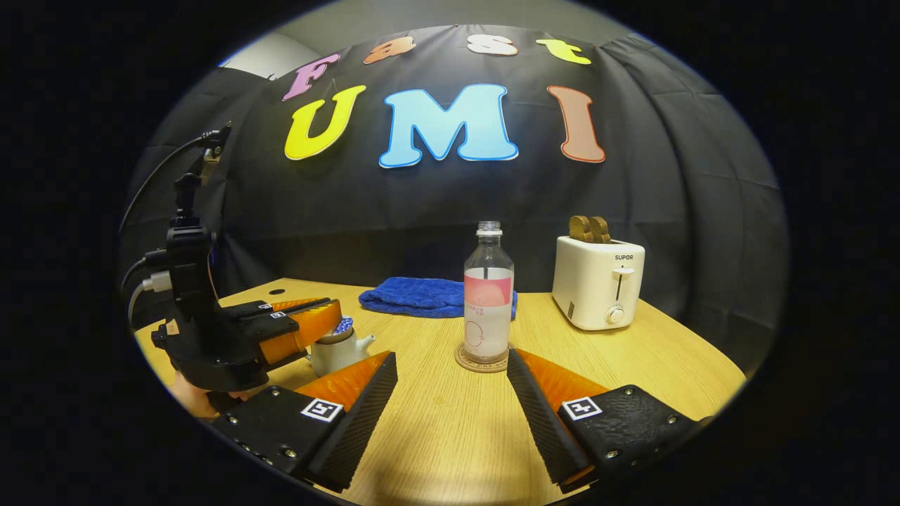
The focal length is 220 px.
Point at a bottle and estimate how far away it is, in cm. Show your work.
Location: (489, 264)
Opposite edges: (464, 292), (511, 292)
Size in pixels = 511 - 464 = 47 px
Actual size ≈ 5.0 cm
Distance = focal length × actual size / size in pixels = 220 × 5.0 / 47 = 23.4 cm
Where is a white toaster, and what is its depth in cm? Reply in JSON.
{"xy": [598, 275], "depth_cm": 27.0}
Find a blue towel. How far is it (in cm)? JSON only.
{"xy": [404, 296], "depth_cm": 42.0}
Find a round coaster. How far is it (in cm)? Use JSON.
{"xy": [482, 367], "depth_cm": 23.4}
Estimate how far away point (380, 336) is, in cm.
32.0
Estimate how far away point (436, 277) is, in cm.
54.2
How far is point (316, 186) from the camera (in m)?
0.529
